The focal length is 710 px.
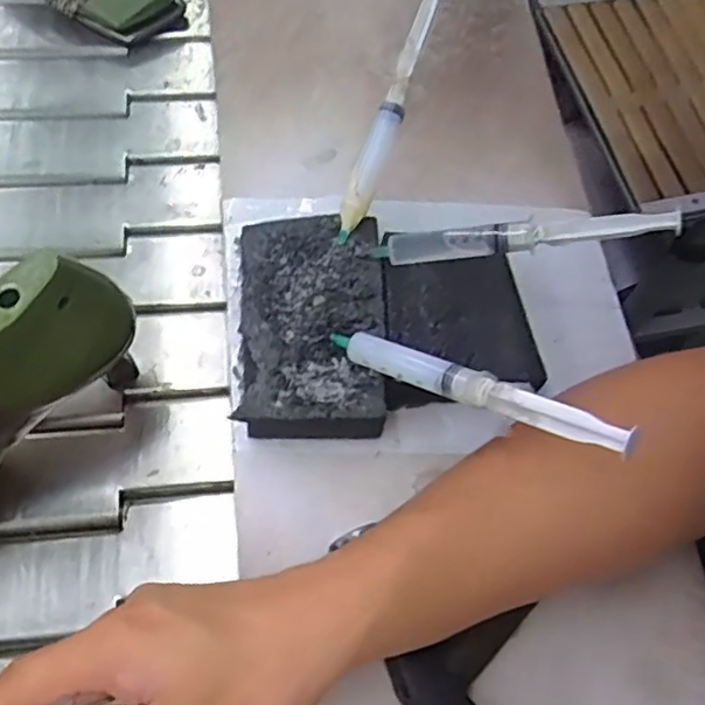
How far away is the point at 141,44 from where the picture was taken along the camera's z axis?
0.583 metres

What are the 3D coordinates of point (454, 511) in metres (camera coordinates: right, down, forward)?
(0.044, 0.069, 0.307)

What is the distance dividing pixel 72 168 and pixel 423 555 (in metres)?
0.404

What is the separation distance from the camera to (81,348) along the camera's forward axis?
0.368m

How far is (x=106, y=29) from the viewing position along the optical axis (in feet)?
1.895

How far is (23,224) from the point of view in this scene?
503 millimetres

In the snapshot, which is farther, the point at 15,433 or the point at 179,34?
the point at 179,34

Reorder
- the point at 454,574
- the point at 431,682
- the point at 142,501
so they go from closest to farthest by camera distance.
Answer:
the point at 454,574 → the point at 431,682 → the point at 142,501

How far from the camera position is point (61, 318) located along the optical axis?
352mm

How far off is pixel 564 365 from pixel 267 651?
10.23 inches

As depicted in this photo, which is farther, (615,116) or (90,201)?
(615,116)

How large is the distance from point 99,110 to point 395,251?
0.297 meters

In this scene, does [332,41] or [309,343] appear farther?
[332,41]

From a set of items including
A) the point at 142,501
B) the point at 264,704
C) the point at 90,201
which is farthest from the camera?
the point at 90,201

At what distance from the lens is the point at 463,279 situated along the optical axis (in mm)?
408

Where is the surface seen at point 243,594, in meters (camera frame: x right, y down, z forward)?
(-0.045, 0.100, 0.293)

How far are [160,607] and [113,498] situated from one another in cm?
15.7

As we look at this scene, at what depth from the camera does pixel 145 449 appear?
0.448 meters

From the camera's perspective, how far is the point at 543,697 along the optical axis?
0.351 meters

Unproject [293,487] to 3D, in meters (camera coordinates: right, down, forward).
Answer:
(-0.032, 0.074, 0.388)

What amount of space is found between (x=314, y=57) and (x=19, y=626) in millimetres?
415

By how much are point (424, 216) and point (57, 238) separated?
259 mm

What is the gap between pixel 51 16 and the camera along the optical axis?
1.955 feet
